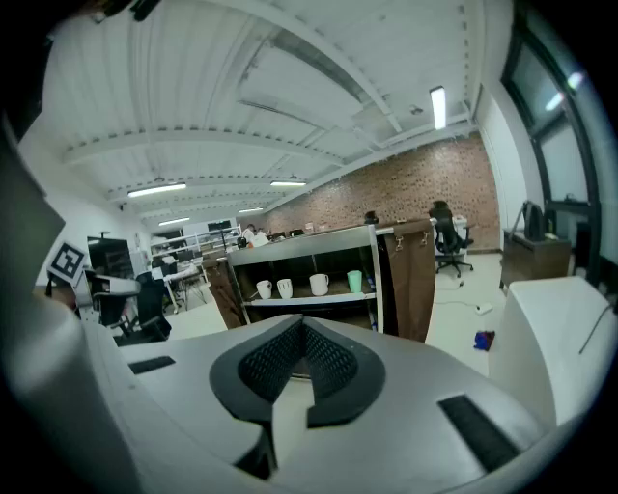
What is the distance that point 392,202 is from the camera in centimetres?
321.1

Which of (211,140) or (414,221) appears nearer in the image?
(414,221)

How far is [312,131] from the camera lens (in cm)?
228.5

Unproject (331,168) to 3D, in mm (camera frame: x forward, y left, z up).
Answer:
(4062, -756, 2364)

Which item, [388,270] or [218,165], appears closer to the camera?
[388,270]

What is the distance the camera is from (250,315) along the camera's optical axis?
0.804 metres

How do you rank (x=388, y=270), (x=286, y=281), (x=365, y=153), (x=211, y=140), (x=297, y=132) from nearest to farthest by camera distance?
(x=388, y=270)
(x=286, y=281)
(x=211, y=140)
(x=297, y=132)
(x=365, y=153)

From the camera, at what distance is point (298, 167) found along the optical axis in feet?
12.358

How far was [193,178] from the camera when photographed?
2689 millimetres

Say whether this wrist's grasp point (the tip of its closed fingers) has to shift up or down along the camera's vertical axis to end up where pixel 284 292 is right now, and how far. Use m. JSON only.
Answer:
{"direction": "down", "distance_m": 0.190}

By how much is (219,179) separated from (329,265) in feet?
11.804

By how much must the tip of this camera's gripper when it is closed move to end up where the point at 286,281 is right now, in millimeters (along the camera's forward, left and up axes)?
(654, 102, -133)

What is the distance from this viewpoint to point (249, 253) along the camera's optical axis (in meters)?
0.702

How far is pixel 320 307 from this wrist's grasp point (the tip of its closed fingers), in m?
1.066

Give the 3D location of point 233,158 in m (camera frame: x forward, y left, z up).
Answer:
(2.539, 1.506, 1.803)

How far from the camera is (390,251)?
57.3cm

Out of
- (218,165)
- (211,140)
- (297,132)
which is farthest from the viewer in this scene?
(218,165)

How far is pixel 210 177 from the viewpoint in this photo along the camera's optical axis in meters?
2.961

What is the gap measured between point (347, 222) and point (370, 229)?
3828mm

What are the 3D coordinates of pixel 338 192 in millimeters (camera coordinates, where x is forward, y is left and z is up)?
(4166, -953, 1622)

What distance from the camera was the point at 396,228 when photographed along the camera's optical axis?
0.538 meters

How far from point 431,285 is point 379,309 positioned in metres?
0.283

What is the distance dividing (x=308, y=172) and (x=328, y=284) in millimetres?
4198

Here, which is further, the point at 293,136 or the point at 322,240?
the point at 293,136

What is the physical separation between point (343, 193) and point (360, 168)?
861 mm

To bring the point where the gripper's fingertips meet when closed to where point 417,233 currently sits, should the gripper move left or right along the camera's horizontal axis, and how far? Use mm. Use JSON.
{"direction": "right", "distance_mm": 480}

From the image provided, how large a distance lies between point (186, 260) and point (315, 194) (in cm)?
480.5
